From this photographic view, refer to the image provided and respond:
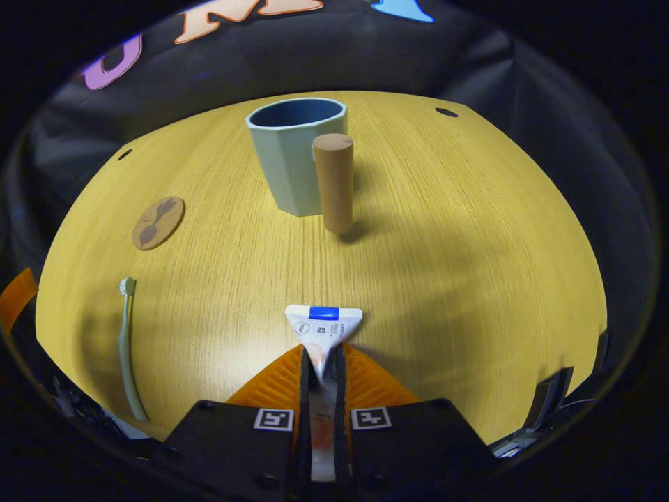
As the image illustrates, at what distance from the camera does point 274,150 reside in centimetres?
13.7

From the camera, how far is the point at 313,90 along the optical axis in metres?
0.431

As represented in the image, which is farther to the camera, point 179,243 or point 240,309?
point 179,243

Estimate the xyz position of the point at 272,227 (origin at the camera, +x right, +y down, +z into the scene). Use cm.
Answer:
(-5.6, -2.4, 19.7)

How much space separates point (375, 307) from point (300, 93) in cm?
55.5

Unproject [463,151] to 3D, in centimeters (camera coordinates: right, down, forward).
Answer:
(19.8, -17.2, 26.7)

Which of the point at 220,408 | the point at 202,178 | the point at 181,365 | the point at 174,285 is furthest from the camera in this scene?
the point at 202,178

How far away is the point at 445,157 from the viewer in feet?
0.837

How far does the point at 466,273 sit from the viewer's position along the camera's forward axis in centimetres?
16.8

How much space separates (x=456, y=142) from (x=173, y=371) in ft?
1.586

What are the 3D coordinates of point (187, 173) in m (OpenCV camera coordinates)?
(-0.206, -0.127, 0.251)

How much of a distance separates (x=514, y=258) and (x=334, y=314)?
7.56 inches

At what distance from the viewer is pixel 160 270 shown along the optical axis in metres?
0.174

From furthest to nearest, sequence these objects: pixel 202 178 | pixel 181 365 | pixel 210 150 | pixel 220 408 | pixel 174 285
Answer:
pixel 210 150 → pixel 202 178 → pixel 174 285 → pixel 181 365 → pixel 220 408

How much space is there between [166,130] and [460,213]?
673 mm

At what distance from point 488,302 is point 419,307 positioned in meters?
0.068

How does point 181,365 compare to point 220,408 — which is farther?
point 181,365

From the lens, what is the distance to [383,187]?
0.721ft

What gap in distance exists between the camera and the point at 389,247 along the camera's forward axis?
0.601 feet

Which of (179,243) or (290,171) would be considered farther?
(179,243)

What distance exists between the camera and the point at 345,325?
13.8cm

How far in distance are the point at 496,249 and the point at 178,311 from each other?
30.4 centimetres

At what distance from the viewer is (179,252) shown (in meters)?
0.184
